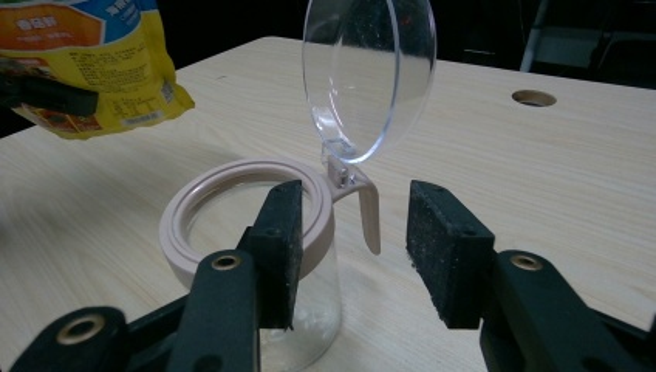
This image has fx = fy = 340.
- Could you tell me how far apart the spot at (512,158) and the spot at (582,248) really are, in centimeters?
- Close to 11 centimeters.
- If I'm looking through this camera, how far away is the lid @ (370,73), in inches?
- The depth is 6 inches.
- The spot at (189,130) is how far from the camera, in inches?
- Roughly 16 inches from the viewpoint.
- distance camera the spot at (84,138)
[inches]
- That's 11 inches.
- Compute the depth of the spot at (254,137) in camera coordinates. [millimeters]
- It's about 395 millimeters away.
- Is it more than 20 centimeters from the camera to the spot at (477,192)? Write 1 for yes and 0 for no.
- 1
